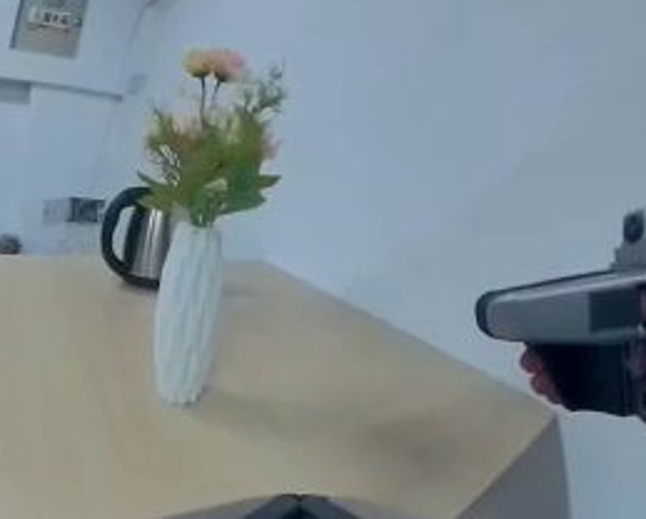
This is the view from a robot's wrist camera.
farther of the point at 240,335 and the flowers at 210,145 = the point at 240,335
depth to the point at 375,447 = 40 centimetres
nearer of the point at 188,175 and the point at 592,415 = the point at 188,175
